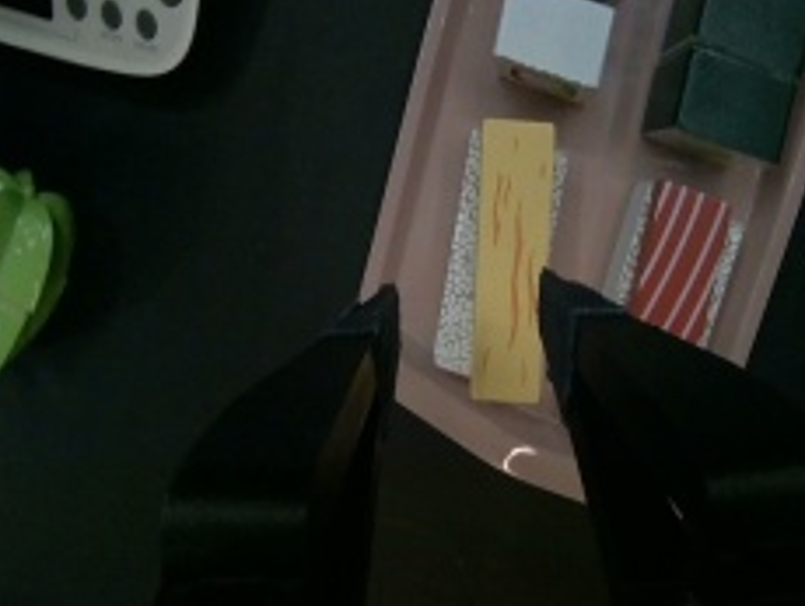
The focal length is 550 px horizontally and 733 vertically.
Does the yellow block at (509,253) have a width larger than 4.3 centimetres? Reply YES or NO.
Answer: NO
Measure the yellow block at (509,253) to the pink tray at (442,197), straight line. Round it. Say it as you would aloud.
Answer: four centimetres
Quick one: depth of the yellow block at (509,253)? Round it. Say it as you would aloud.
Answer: twenty centimetres
